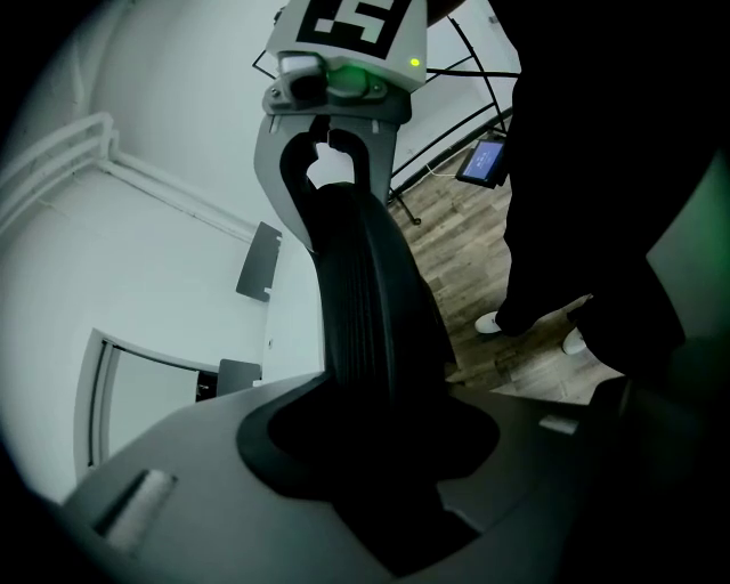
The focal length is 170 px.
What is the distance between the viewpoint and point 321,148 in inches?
47.13

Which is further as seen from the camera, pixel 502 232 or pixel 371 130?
pixel 502 232

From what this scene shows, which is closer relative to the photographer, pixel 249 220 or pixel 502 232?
pixel 502 232

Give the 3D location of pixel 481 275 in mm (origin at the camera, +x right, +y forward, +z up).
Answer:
(747, 981, 87)

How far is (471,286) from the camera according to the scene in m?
1.008

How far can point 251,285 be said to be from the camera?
108.0 cm

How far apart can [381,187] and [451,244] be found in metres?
1.268

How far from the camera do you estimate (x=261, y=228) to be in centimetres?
137.9

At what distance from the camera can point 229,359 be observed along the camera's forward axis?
2.525 feet

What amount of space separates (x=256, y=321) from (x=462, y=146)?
2423 mm

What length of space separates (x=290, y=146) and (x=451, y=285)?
119.8 cm

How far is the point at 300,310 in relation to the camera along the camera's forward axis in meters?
0.786

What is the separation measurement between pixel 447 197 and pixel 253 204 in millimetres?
1773

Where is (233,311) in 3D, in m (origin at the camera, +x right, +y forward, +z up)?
(-0.882, 0.984, -0.154)

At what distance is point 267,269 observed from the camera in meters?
1.253

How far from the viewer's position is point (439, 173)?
1.452 m

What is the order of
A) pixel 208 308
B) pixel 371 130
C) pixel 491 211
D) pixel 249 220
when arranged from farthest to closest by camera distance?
pixel 249 220 > pixel 491 211 > pixel 208 308 > pixel 371 130

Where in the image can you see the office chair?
(366, 302)
